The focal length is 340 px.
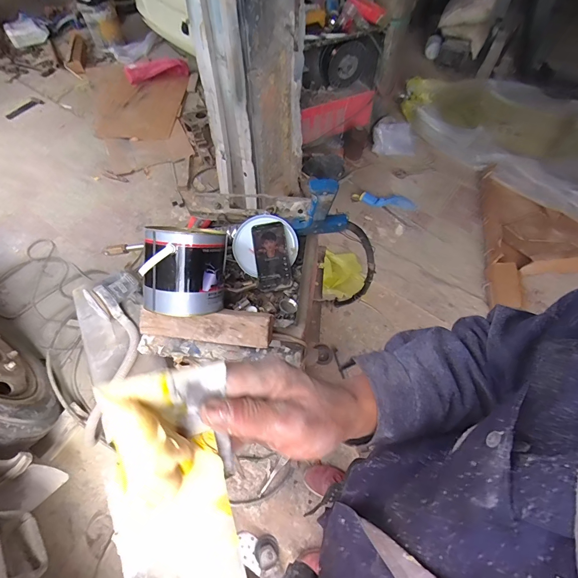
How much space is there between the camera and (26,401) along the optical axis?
1256mm

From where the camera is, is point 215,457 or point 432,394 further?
point 432,394

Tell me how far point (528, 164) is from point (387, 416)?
2.470m

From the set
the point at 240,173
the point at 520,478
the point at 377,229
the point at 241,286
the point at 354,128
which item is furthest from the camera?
the point at 354,128

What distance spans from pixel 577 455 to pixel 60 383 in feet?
5.974

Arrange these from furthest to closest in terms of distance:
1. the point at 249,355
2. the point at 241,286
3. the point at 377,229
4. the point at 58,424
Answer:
the point at 377,229 > the point at 58,424 > the point at 241,286 > the point at 249,355

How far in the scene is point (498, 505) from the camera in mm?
208

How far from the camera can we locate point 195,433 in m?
0.250

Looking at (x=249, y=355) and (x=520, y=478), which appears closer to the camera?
(x=520, y=478)

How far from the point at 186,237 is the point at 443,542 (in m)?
0.544

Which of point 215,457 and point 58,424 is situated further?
point 58,424

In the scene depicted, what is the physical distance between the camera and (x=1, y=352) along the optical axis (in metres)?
1.308

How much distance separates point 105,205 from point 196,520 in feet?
7.753

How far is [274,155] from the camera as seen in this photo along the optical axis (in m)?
1.767

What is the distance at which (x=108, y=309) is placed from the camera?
4.102 ft

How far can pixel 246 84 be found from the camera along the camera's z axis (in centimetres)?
142.3

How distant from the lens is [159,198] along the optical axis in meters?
2.206

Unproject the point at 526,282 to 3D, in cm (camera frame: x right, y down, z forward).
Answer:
(127.3, -3.3, 182.6)

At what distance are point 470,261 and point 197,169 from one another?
1.811 m

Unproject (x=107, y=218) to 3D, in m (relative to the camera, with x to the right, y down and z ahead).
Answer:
(-1.133, -0.443, 2.131)

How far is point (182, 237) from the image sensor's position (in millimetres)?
609

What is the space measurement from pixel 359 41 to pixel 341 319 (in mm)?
1595

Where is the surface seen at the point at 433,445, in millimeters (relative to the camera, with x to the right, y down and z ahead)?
(155, 167, 363)
